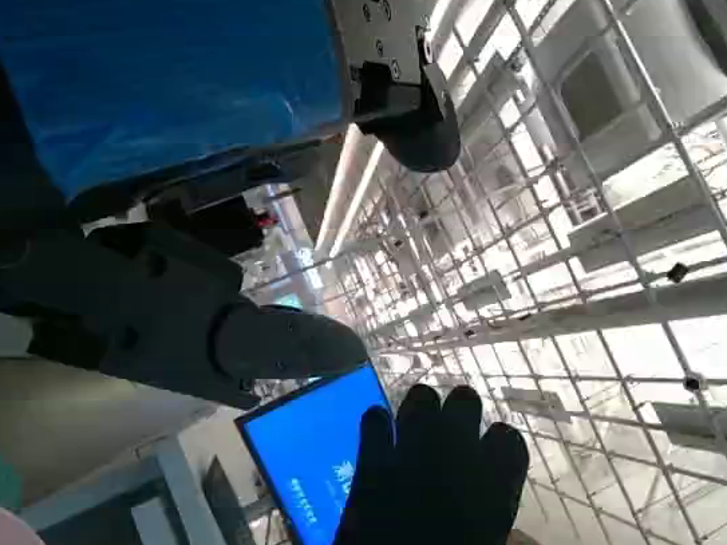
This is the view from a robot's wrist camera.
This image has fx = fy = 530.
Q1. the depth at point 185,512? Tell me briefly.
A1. Maybe 97.0 centimeters.

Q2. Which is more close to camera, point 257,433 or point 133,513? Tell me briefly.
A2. Point 133,513, by the look of it.

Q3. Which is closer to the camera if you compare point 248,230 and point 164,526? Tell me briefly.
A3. Point 164,526 is closest.

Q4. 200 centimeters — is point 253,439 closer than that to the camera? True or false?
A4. True.

